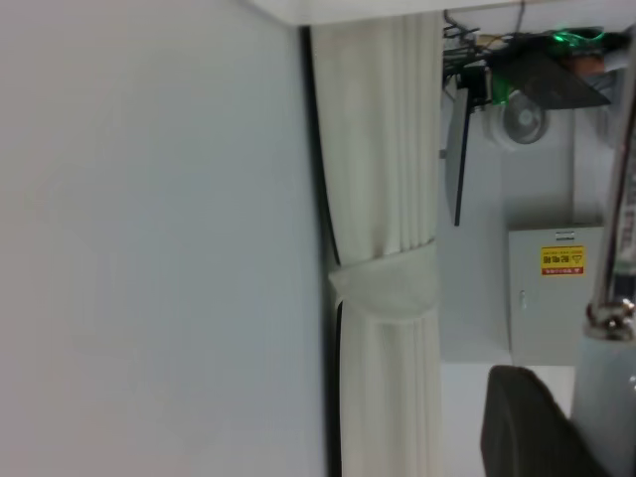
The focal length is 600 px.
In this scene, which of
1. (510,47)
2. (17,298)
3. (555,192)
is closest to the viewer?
(17,298)

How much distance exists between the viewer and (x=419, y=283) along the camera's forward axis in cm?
91.4

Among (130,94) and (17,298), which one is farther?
(130,94)

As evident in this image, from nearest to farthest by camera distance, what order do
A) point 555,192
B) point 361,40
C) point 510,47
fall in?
point 361,40 < point 510,47 < point 555,192

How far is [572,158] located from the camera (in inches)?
101.62

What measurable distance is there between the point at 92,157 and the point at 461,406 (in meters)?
2.863

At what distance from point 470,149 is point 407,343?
1973 millimetres

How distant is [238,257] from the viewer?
2.076 ft

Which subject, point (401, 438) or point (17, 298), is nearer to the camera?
point (17, 298)

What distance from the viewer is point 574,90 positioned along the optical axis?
64.14 inches

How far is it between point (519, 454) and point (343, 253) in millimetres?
828

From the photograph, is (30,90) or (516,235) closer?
(30,90)

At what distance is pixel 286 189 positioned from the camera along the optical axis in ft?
2.537

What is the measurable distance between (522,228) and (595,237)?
11.67 inches

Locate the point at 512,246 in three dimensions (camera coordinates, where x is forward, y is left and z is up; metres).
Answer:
(2.723, -0.893, -0.013)

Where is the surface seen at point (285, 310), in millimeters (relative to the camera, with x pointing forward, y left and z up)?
(775, 35, -86)

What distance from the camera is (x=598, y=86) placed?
1791mm

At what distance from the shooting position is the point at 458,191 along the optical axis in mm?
1917

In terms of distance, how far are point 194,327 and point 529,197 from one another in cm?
239.3

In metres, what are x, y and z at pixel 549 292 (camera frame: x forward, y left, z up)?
(2.715, -1.053, -0.218)

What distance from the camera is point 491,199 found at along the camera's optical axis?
272.7cm

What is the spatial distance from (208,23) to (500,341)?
2578mm

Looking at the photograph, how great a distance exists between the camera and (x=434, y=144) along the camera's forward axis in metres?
0.920
